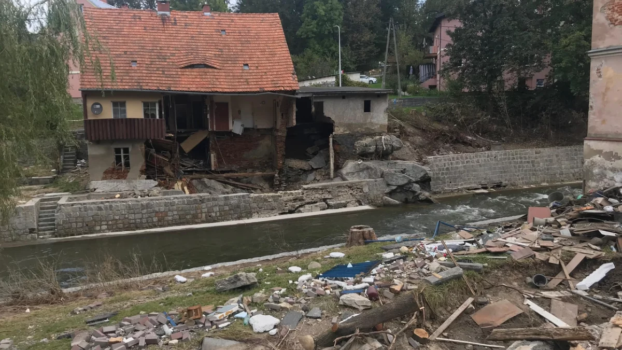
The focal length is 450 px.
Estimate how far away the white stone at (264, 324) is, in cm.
558.2
